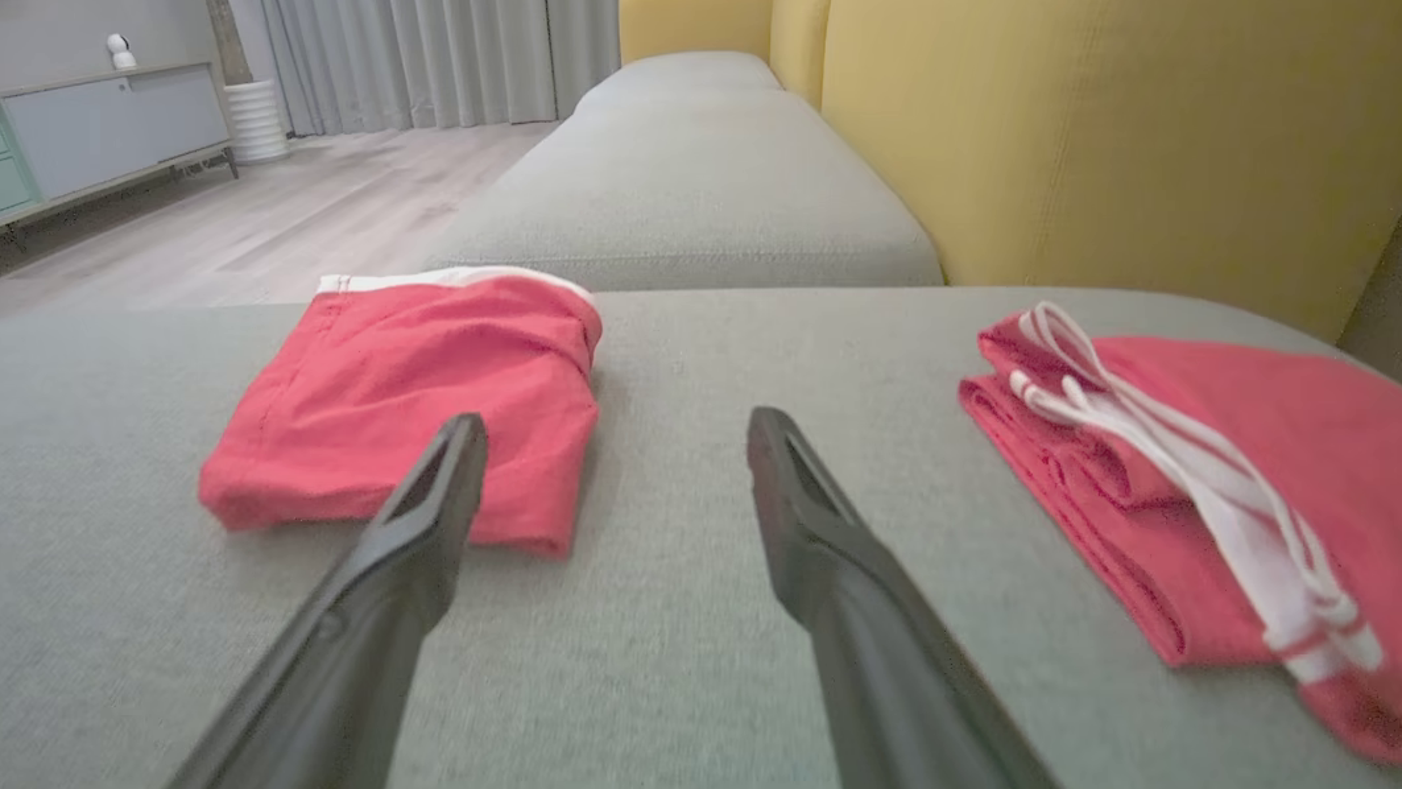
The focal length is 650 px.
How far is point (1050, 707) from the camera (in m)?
0.183
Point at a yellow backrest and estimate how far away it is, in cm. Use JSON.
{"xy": [1137, 54], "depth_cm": 46.6}
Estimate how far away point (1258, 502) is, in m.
0.204
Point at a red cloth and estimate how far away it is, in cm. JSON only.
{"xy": [439, 345], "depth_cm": 28.3}
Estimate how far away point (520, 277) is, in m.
0.320
